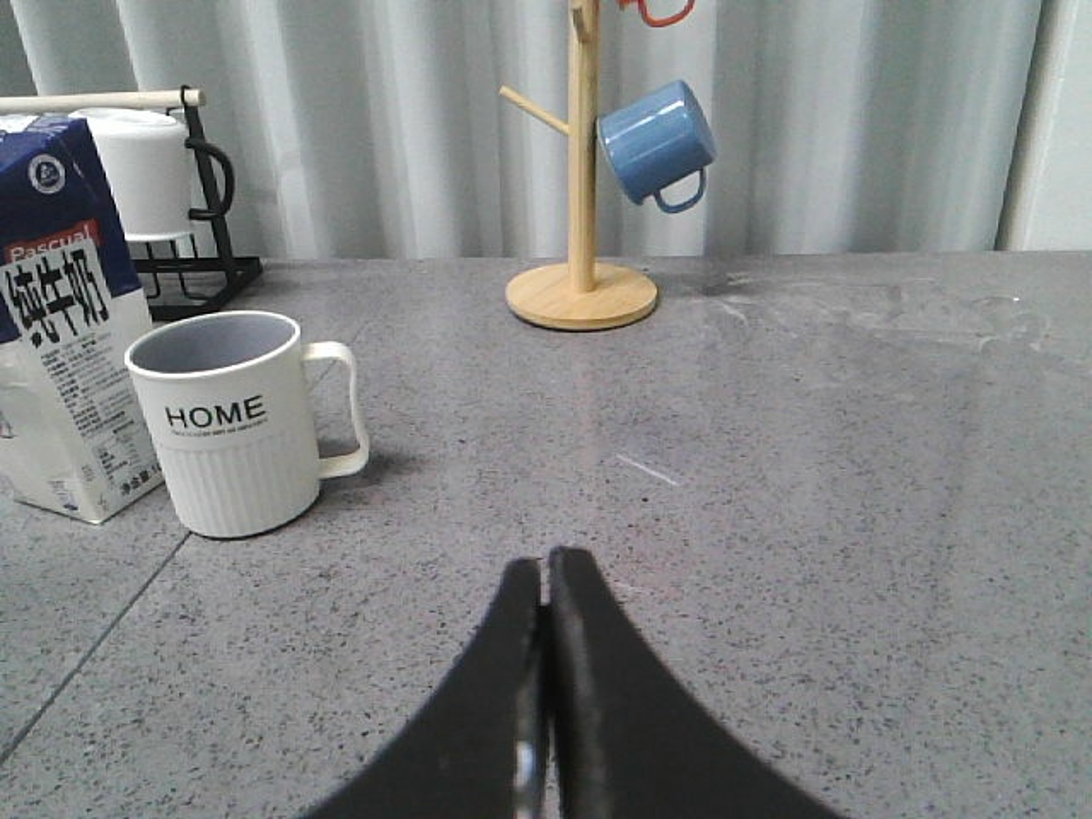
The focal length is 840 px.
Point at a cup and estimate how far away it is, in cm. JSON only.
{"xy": [227, 429], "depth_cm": 40.3}
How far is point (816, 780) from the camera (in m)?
0.29
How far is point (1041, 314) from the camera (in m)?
0.64
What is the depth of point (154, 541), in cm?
43.5
